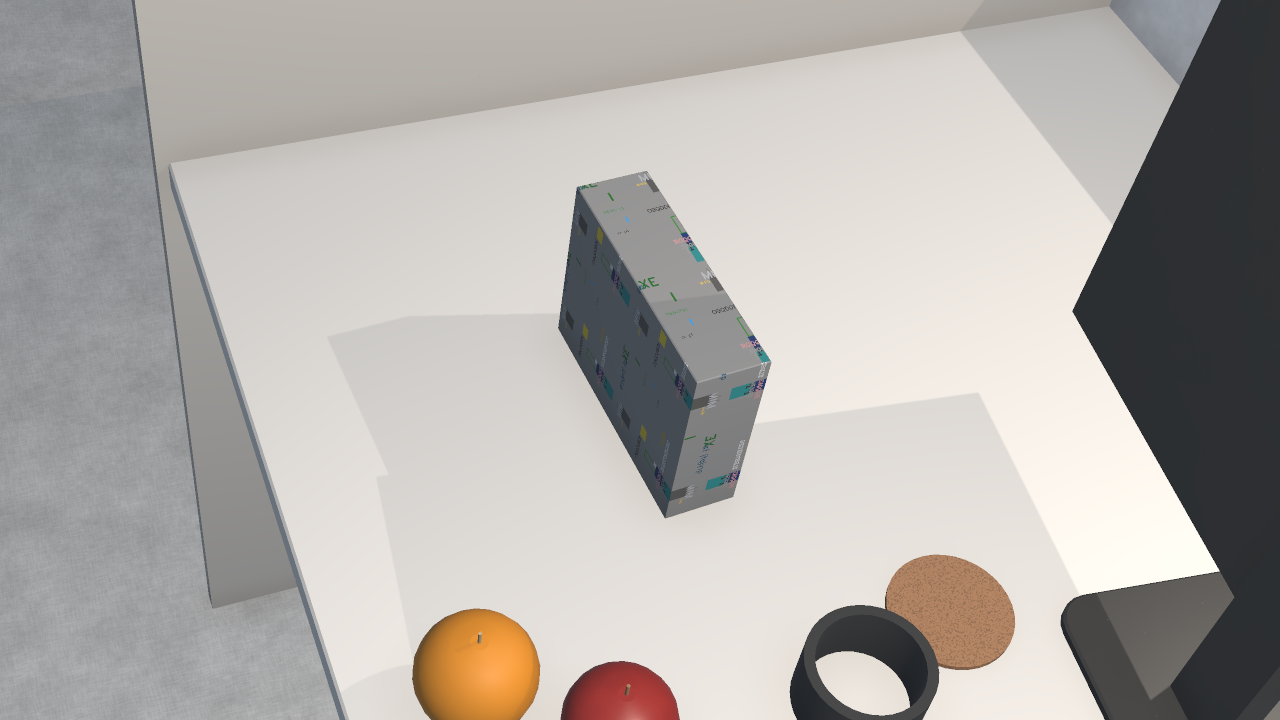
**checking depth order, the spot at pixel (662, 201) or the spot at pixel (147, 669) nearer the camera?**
the spot at pixel (662, 201)

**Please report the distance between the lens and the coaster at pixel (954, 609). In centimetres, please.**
118.1 cm

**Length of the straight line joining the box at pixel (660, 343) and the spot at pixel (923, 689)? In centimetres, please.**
29.0 cm

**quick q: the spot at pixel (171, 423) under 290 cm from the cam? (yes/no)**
yes

